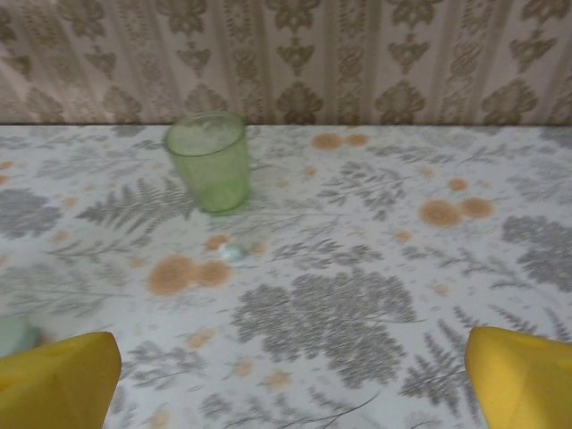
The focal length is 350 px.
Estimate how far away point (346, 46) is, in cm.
44.2
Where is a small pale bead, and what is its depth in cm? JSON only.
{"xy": [232, 252], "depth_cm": 34.2}
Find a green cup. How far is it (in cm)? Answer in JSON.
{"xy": [207, 161], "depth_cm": 32.5}
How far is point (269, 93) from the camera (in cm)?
50.1
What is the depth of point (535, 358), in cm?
7.1
